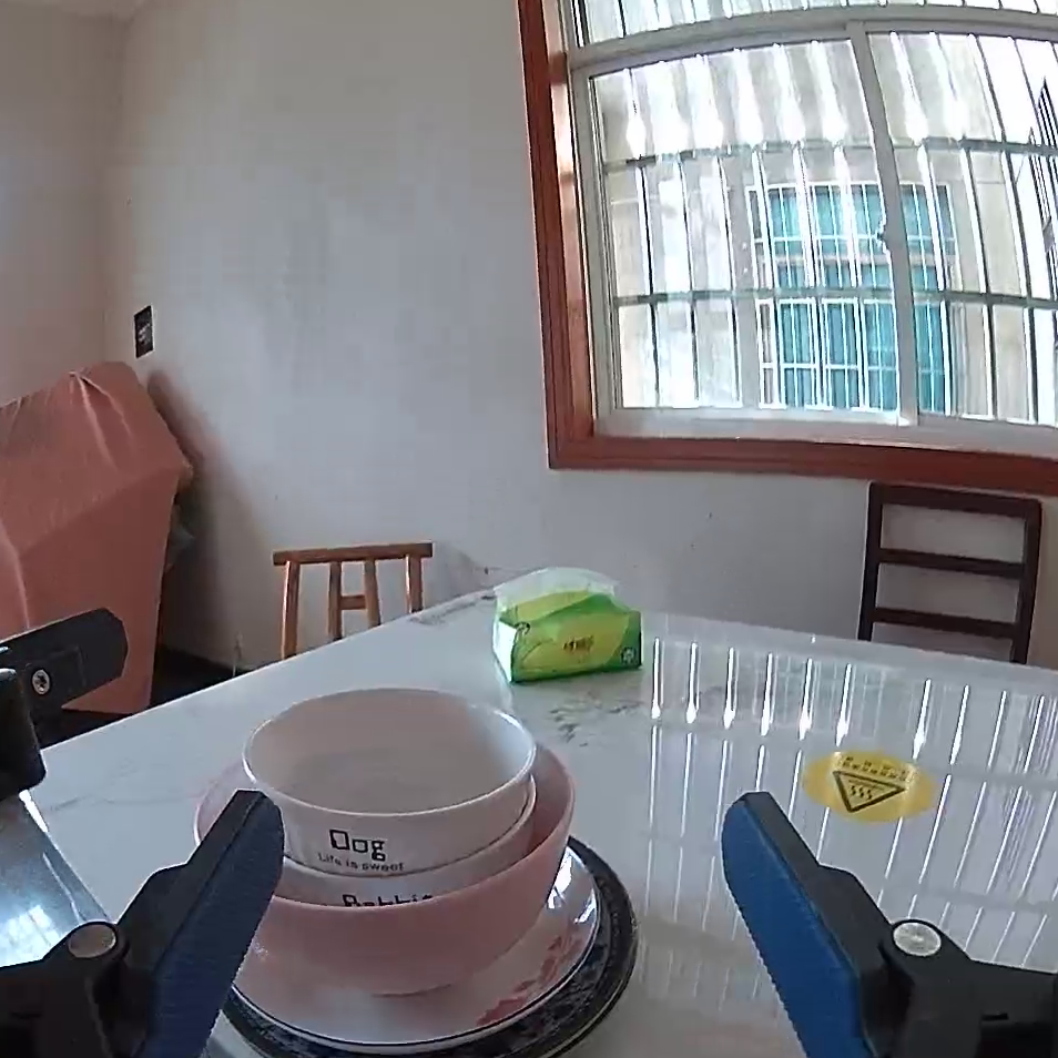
A robot must reject the incorrect claim about distance to the camera. Which does it reject: the green tissue pack seen at x=562, y=622 is nearer or the yellow sticker seen at x=877, y=787 is nearer?
Answer:
the green tissue pack is nearer
To look directly at the yellow sticker seen at x=877, y=787, should a person sharing the camera's viewpoint turn right or left?
Answer:
right
Say the yellow sticker seen at x=877, y=787 is blown leftward. Does it drift toward the middle or the edge of the image?
Answer:
the middle
In a depth visualization where nearer surfaces are drawn brighter, which would appear darker, the green tissue pack seen at x=562, y=622 or the yellow sticker seen at x=877, y=787?
Answer:
the green tissue pack
